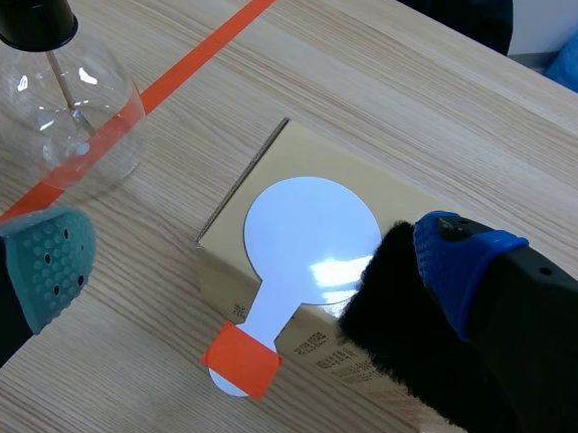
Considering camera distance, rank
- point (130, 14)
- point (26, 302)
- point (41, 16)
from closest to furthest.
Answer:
point (26, 302) → point (41, 16) → point (130, 14)

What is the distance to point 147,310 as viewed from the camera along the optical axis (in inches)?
10.81

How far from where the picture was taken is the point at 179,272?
0.951ft

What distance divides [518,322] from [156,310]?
0.807 feet

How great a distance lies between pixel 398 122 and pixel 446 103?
66 millimetres

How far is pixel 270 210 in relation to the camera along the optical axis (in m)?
0.205

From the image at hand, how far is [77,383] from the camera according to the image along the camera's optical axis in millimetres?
248

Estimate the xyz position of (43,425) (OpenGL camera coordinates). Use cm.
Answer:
(-14.8, -12.6, -23.5)

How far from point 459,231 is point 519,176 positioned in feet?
1.115

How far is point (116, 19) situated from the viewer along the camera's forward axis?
0.391 metres

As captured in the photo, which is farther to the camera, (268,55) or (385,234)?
(268,55)

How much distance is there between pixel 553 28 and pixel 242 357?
6.262ft

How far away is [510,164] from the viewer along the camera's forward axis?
38.6 centimetres

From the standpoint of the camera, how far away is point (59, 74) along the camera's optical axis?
8.56 inches

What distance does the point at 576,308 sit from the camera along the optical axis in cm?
6.4

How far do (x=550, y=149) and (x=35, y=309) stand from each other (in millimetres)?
465

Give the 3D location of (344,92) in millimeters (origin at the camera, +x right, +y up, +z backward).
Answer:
(55, 123, -392)

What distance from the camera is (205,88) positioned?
0.368 meters

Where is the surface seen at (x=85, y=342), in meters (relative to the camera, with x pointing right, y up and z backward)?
(-0.135, -0.083, -0.259)

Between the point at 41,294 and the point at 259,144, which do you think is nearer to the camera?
the point at 41,294

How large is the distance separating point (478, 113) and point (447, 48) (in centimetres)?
9.5

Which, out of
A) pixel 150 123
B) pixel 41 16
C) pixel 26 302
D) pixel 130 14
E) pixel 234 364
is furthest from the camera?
pixel 130 14

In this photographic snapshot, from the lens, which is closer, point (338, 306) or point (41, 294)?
point (41, 294)
